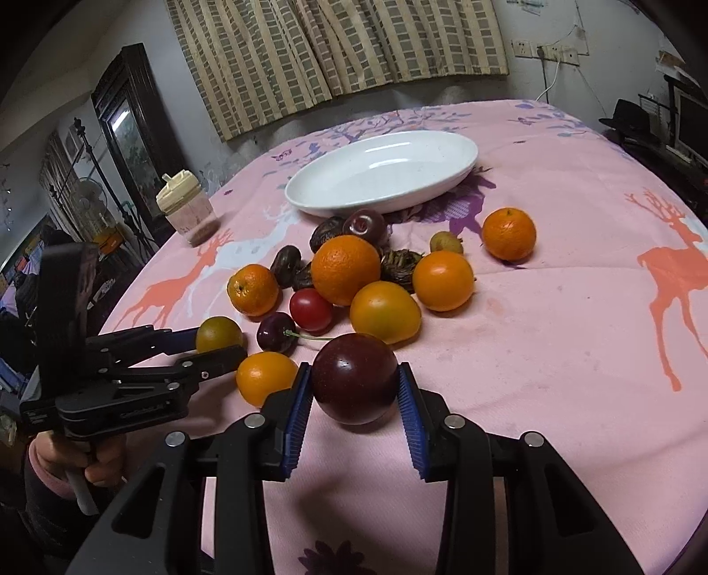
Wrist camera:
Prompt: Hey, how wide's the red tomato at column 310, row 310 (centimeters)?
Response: about 3.2 cm

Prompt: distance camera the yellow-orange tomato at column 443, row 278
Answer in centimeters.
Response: about 15.3 cm

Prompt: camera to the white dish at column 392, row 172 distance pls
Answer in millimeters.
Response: about 343 mm

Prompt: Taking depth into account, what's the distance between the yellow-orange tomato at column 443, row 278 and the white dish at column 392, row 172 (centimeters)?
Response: about 25.1 cm

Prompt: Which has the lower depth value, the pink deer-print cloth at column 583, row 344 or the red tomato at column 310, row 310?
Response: the pink deer-print cloth

